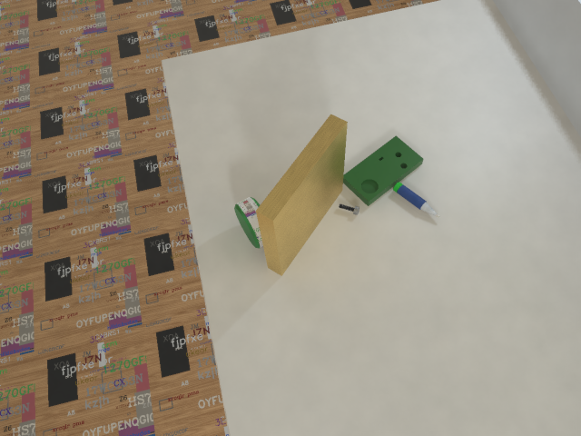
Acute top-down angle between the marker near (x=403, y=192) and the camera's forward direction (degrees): 41
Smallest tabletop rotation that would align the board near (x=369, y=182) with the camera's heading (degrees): 55
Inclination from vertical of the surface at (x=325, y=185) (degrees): 0
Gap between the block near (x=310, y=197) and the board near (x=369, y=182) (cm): 1
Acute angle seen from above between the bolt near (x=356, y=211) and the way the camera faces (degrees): 65
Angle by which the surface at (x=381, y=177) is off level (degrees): 0
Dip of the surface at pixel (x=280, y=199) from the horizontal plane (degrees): 0
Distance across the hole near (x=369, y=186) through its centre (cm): 3
